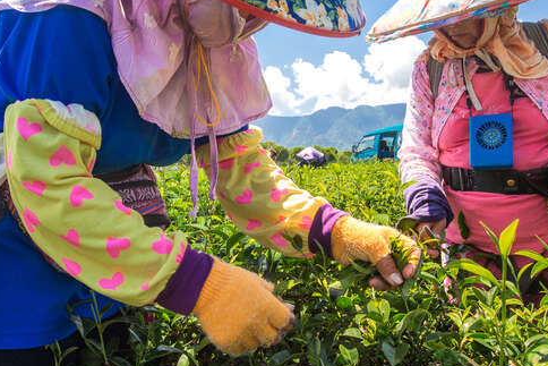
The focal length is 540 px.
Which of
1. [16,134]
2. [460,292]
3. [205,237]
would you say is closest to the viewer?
[16,134]

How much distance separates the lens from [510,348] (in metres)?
0.83

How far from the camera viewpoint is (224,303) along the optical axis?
104cm

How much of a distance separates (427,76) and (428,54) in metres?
0.09

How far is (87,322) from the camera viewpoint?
3.85 ft

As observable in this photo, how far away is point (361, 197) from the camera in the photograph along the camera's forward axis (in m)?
3.59

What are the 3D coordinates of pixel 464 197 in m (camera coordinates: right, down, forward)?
(0.74, 0.05, 2.21)

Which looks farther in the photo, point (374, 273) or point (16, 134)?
point (374, 273)

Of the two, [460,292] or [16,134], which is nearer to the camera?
[16,134]

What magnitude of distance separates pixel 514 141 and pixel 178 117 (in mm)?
1451

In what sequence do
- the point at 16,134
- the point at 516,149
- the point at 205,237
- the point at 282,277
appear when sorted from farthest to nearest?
the point at 516,149 > the point at 205,237 > the point at 282,277 > the point at 16,134

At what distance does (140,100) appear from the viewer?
1.07 meters

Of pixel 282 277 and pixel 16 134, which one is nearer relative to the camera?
pixel 16 134

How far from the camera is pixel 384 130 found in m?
26.2

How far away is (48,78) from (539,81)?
1.82 m

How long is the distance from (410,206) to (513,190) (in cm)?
42

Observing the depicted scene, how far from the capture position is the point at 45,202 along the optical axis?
94 cm

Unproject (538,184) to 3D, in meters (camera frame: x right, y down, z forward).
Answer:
(0.98, 0.00, 2.12)

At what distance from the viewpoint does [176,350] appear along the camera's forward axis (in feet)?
3.62

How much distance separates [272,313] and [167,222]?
1.88 feet

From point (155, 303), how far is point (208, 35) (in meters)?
0.59

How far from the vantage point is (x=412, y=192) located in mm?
2088

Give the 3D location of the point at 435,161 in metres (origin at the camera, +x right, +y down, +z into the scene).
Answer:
(0.67, -0.10, 2.35)
